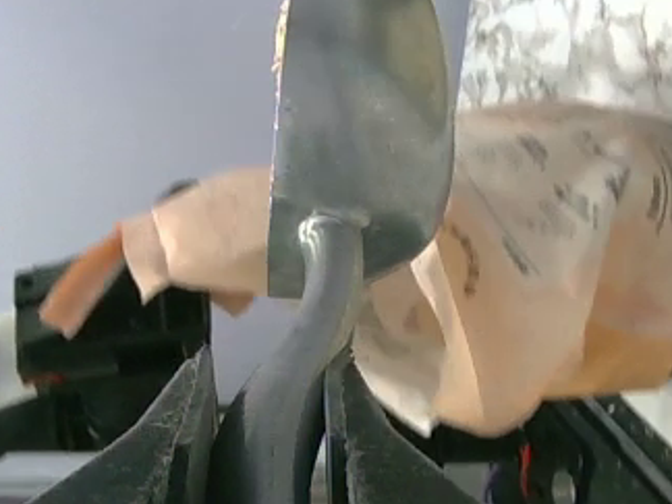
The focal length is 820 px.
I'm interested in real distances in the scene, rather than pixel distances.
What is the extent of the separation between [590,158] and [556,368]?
9.6 centimetres

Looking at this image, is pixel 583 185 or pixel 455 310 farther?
pixel 583 185

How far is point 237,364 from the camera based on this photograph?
2.915ft

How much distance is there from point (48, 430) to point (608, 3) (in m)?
0.422

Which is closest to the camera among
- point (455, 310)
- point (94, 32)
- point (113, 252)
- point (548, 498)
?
point (455, 310)

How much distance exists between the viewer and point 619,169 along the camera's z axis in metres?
0.334

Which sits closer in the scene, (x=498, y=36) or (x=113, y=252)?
(x=113, y=252)

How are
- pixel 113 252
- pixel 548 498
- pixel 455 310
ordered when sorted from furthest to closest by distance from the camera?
pixel 548 498 → pixel 113 252 → pixel 455 310

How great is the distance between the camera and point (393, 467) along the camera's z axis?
3.64 inches

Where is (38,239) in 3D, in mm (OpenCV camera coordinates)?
(-296, -12, 800)

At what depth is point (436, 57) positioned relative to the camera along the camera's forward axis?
0.614 feet

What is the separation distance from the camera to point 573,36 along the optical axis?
0.555 meters

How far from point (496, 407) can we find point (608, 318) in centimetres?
8.7

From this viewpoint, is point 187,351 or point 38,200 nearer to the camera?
point 187,351

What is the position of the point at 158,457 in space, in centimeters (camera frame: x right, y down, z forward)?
(-2.1, 2.4, 9.6)

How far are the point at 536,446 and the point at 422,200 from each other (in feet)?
1.460

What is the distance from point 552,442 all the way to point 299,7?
44.9 centimetres

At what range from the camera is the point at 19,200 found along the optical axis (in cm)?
78.4

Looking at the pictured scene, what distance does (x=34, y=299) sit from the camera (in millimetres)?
422

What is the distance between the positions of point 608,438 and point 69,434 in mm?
322

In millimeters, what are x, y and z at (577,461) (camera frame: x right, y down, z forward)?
(155, 135, 524)

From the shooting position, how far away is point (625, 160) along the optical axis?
338mm

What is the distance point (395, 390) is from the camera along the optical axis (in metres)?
0.280
